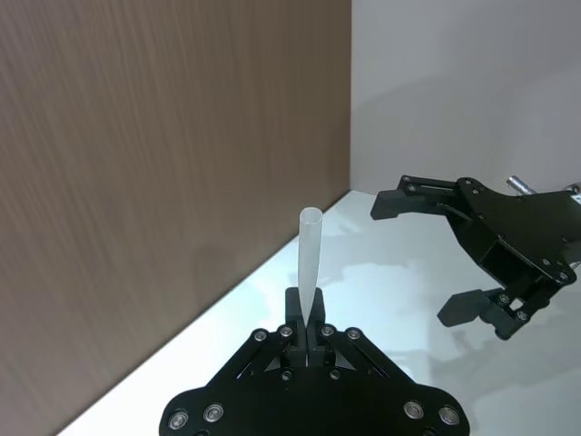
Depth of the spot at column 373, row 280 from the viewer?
57.2 cm
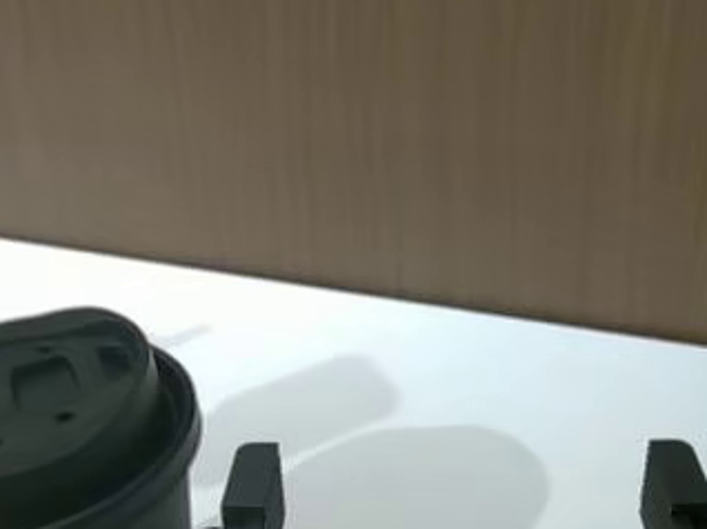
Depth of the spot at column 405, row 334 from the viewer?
44.6 cm
